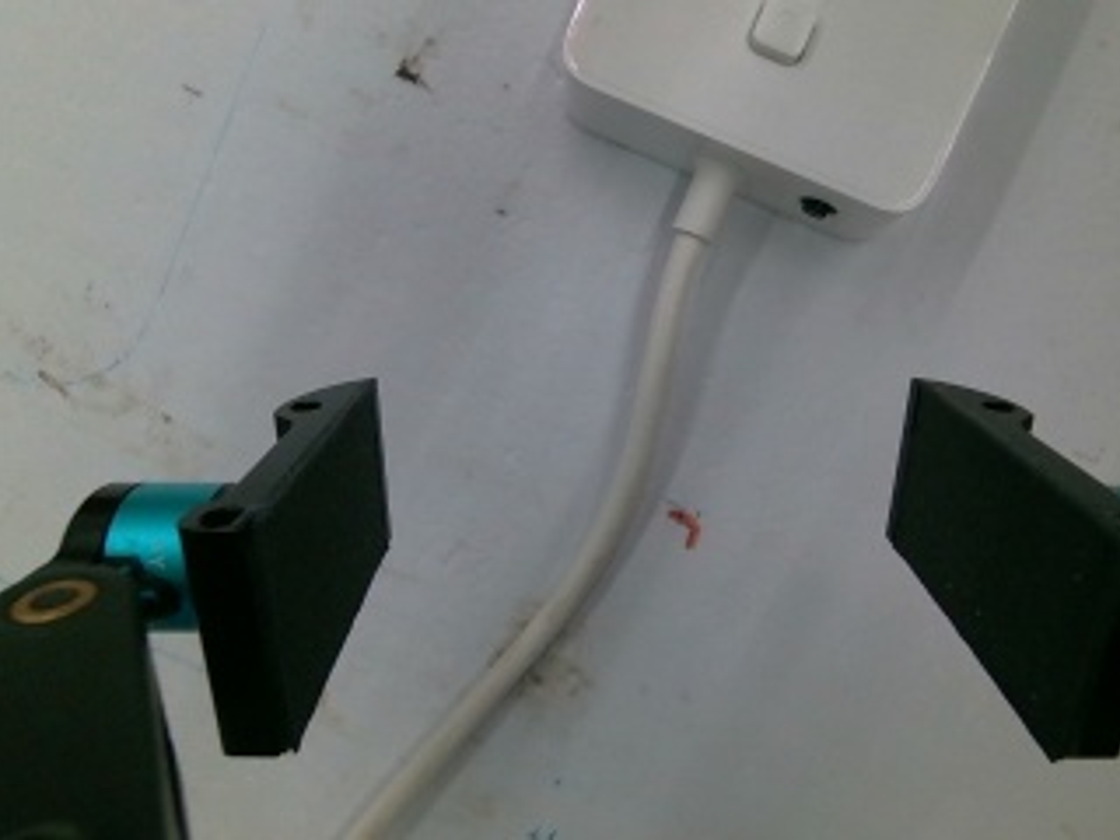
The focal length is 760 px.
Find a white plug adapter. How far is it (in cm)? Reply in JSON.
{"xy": [806, 89], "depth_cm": 16.1}
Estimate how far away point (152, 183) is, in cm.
19.9
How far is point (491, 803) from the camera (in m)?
0.20
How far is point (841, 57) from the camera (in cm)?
16.0
